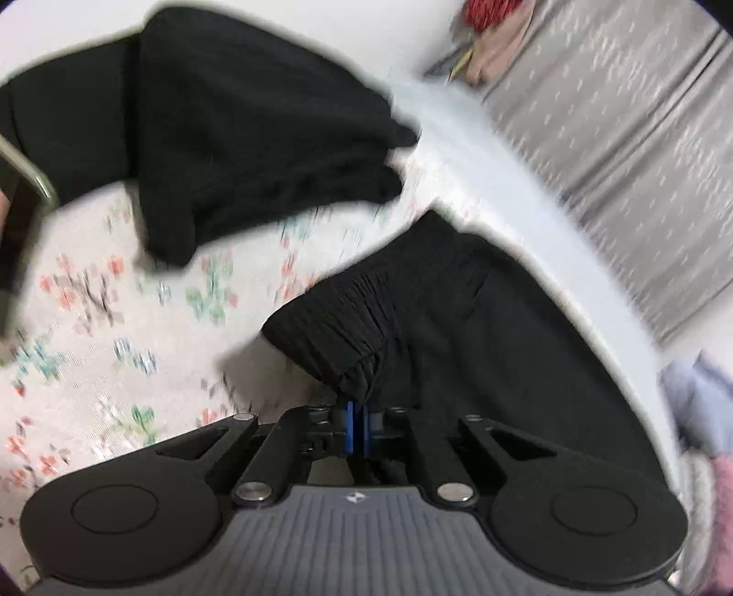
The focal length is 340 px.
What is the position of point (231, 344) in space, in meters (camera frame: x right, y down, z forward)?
(-0.073, 0.018, 0.194)

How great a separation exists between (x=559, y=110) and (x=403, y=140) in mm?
2011

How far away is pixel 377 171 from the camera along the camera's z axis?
305 millimetres

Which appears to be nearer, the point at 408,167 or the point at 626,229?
the point at 408,167

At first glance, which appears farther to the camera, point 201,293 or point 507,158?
point 507,158

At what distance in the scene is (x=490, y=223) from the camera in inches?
19.91

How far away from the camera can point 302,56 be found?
282 millimetres

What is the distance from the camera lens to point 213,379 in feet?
0.582

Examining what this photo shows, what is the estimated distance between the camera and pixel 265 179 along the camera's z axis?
0.216 meters

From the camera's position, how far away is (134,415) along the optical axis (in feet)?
0.473

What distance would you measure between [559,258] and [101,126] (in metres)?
0.799

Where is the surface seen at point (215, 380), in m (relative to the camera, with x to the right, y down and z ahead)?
(-0.078, 0.037, 0.178)

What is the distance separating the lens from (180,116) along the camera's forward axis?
191 mm

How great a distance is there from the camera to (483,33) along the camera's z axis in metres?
1.489

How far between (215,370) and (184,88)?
0.661 ft

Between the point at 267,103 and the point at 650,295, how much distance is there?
2538mm

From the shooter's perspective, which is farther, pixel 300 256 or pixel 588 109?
pixel 588 109

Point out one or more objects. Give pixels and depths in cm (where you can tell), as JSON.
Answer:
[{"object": "gathered elastic waistband", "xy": [347, 321]}, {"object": "floral bed sheet", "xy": [115, 330], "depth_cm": 15.8}, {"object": "pants", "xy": [509, 355]}]
